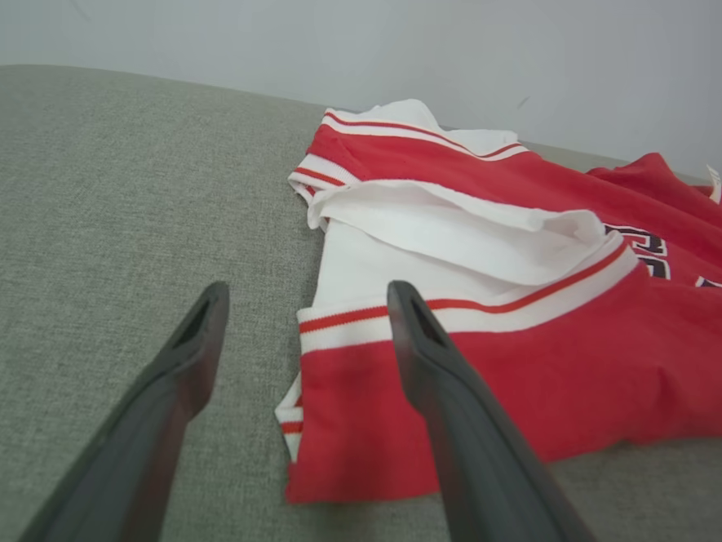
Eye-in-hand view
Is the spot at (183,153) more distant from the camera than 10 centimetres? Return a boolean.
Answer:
True
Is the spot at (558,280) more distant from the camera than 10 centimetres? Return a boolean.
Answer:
True
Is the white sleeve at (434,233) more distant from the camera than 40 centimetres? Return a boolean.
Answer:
False
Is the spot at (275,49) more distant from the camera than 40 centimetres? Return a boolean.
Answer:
True
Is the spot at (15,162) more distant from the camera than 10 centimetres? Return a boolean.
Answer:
True
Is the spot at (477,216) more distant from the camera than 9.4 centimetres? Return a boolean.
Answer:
True
